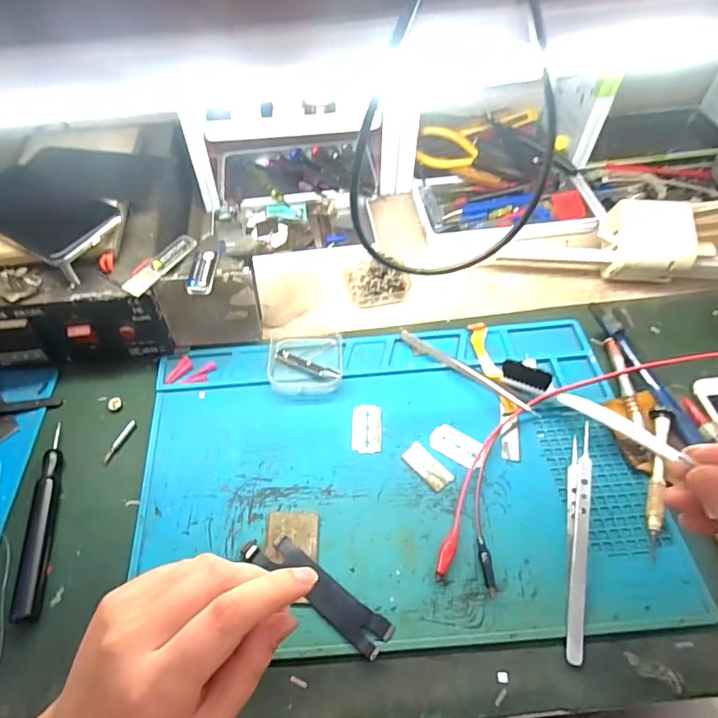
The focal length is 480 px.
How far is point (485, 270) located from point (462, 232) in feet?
0.200

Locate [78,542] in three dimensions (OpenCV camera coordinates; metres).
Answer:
(-0.205, 0.134, 0.330)

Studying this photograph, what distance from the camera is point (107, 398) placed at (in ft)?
1.320

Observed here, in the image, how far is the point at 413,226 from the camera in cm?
54.2

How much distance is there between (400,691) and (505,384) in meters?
0.240

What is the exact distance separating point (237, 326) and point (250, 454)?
0.381ft

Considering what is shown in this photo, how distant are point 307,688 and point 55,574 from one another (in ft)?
0.623

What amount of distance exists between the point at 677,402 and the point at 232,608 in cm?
37.2

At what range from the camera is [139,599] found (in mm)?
210

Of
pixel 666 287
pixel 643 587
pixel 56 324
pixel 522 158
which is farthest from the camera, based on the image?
pixel 522 158

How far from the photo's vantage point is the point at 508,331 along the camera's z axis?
45.0 cm

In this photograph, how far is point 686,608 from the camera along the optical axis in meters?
0.320

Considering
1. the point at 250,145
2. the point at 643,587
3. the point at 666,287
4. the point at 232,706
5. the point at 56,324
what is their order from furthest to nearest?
the point at 250,145
the point at 666,287
the point at 56,324
the point at 643,587
the point at 232,706

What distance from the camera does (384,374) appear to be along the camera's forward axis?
41.9cm

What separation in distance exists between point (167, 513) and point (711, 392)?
43.8cm

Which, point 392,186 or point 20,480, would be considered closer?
point 20,480

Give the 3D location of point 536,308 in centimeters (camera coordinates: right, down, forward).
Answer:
(16.5, -4.7, 47.7)

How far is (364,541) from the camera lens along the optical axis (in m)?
0.337

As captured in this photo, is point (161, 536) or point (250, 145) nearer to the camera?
point (161, 536)

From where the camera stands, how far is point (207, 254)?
0.379m

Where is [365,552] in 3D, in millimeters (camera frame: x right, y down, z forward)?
(4, 135, 333)

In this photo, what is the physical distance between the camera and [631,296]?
0.486 m

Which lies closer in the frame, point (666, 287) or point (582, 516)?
point (582, 516)
